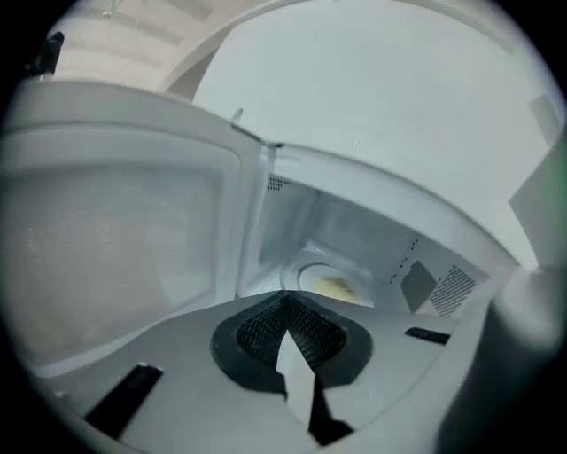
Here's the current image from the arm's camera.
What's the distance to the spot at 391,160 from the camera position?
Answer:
29.2 centimeters.
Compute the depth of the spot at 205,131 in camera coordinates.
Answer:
7.0 centimeters.
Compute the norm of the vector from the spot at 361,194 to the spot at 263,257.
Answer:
15.9 centimeters.
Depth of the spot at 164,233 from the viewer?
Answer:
7.9 centimeters.
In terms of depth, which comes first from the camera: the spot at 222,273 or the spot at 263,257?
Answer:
The spot at 222,273.
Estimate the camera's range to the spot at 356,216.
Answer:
33.0 centimeters.
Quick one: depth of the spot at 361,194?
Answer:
9.4 centimeters.
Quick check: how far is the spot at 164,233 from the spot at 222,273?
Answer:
8.8 centimeters.
